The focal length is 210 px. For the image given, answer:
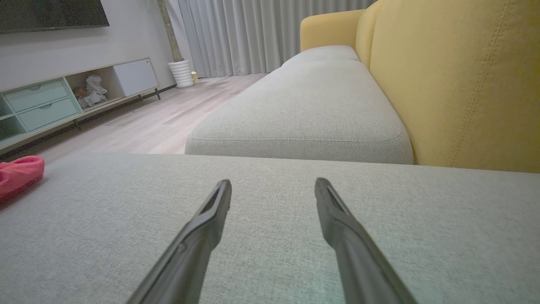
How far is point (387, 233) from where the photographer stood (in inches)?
6.63

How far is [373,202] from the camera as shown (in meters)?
0.20

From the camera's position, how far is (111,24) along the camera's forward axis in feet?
7.46

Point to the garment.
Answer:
[19,173]

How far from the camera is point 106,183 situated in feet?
0.97

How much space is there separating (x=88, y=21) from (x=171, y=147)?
1.93m

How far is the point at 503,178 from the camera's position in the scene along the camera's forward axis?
0.760 feet

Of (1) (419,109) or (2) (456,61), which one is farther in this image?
(1) (419,109)

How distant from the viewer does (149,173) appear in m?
0.31

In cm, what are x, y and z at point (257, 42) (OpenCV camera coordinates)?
(-20.8, -202.7, 330.9)

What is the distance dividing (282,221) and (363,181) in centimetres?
11.2

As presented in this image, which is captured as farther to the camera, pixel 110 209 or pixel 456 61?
pixel 456 61

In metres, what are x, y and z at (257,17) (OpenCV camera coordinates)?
(-0.204, -2.309, 3.120)

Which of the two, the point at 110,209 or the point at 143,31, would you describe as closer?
the point at 110,209

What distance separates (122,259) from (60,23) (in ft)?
9.10

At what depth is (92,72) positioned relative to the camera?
207.5 cm

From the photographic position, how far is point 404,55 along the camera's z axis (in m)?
0.56

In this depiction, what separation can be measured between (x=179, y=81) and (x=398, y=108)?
3352mm
